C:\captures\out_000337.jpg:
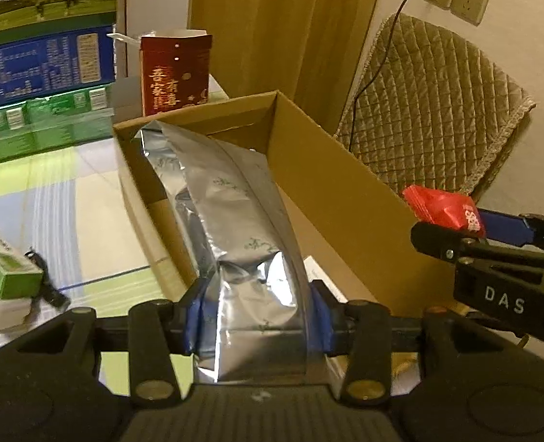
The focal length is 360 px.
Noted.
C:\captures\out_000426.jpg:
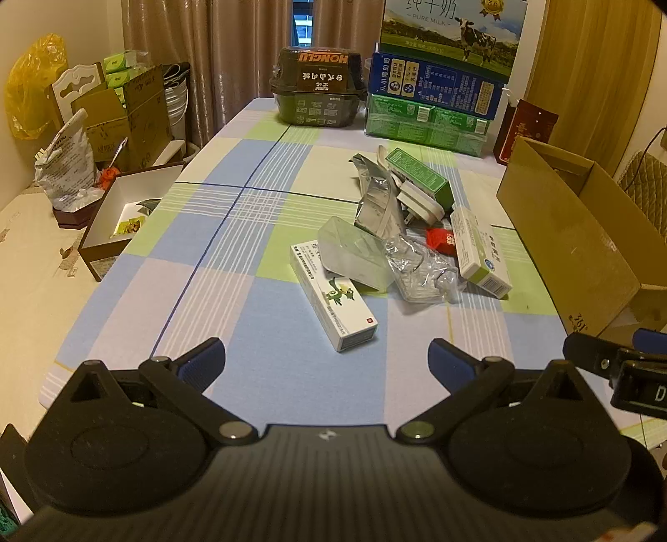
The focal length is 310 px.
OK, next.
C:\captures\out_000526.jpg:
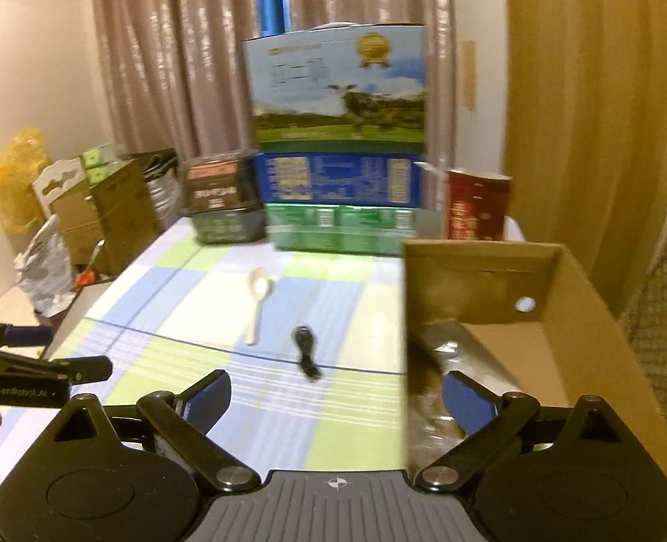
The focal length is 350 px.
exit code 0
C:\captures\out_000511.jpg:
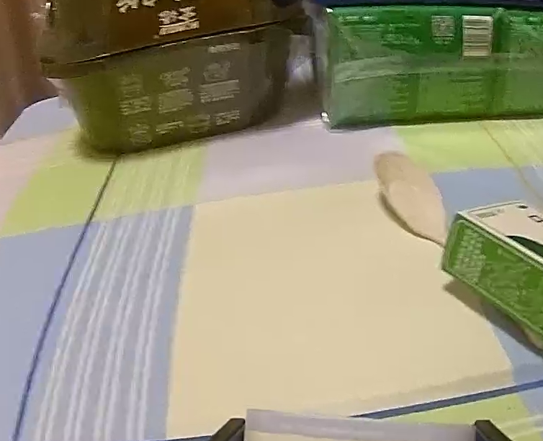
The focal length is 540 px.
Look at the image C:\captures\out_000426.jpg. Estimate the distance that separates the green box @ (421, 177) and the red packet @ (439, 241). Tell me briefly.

Estimated: 4.0 inches.

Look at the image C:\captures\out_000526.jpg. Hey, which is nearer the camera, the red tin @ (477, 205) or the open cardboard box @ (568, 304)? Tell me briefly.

It's the open cardboard box.

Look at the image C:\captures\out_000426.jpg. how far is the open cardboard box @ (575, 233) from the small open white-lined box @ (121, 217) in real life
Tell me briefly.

approx 41.5 inches

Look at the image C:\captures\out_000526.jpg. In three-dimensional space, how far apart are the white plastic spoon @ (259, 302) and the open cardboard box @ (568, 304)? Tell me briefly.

Around 17.3 inches.

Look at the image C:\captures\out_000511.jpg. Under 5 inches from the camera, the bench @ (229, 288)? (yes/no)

no

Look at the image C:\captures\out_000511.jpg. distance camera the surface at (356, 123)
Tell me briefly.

Estimated at 15.8 inches.

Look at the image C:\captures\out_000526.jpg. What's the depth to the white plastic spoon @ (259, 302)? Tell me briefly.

It's roughly 21.2 inches from the lens.

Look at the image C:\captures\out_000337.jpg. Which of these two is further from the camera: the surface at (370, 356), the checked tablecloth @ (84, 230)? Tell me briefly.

The checked tablecloth @ (84, 230) is the more distant one.

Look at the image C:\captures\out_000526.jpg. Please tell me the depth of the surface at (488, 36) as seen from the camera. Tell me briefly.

I'd estimate 25.2 inches.

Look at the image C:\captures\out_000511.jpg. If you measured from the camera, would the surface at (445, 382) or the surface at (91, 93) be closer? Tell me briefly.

The surface at (445, 382).

